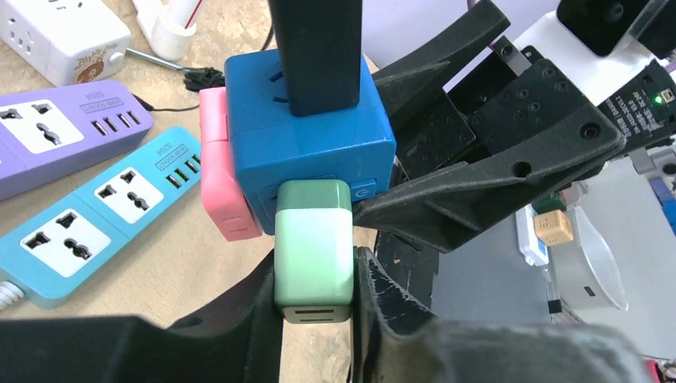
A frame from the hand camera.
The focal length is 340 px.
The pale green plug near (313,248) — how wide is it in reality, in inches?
1.1 inches.
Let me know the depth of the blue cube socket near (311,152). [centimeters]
11.7 centimeters.
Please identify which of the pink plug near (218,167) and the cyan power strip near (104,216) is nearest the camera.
The pink plug.
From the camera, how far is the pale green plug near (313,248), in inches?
4.6 inches.
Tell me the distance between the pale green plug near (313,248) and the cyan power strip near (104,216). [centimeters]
19.3 centimeters.
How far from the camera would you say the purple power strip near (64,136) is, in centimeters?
22.3 centimeters.
